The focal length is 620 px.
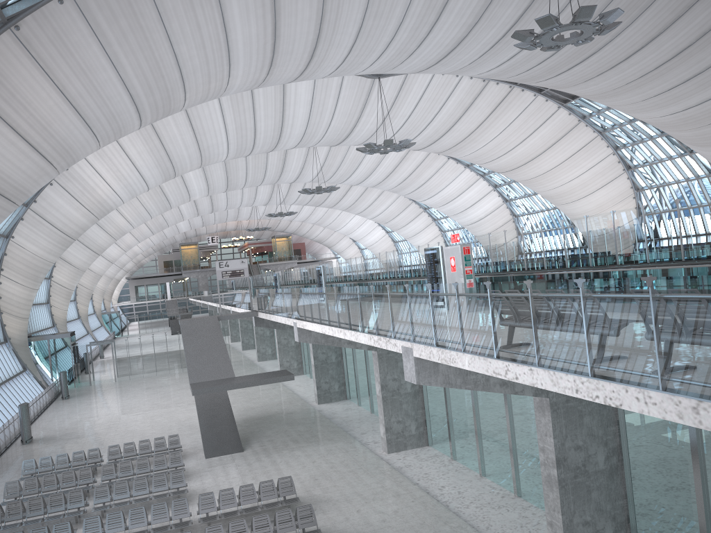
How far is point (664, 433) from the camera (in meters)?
11.4

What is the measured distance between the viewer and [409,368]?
11.5 metres

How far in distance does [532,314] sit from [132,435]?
25018 millimetres

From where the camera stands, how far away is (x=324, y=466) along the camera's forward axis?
20.6 metres

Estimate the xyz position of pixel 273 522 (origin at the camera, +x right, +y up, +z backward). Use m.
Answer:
(-2.04, -6.34, -15.25)

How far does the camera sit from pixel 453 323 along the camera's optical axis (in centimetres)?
952

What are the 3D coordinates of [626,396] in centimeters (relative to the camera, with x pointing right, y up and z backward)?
(267, -128, -607)

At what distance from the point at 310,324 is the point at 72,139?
43.6ft

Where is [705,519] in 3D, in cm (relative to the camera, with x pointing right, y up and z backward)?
(603, -437, -1063)

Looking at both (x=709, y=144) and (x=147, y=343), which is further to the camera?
(x=147, y=343)

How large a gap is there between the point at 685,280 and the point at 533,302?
229 cm

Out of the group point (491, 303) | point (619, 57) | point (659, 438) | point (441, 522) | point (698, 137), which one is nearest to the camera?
point (491, 303)

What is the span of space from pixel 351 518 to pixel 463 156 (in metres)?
42.2

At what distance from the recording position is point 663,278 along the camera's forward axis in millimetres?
5467

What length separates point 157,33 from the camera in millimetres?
22432

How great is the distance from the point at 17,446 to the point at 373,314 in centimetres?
2314

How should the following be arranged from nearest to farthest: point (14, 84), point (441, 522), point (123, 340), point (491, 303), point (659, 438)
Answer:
point (491, 303)
point (659, 438)
point (441, 522)
point (14, 84)
point (123, 340)

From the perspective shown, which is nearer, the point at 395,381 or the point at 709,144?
the point at 395,381

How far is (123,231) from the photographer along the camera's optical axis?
60.4 metres

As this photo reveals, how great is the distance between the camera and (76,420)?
1301 inches

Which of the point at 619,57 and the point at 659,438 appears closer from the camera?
the point at 659,438

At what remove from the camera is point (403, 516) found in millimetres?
15764

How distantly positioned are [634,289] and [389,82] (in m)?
38.7
